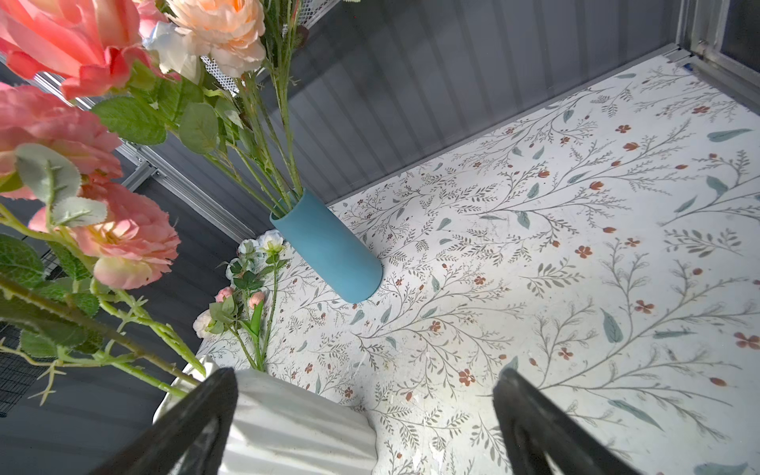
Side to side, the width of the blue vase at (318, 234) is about 8.3 cm.
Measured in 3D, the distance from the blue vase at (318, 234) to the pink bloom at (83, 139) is 26.9 cm.
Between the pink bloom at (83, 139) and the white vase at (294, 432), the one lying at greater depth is the white vase.
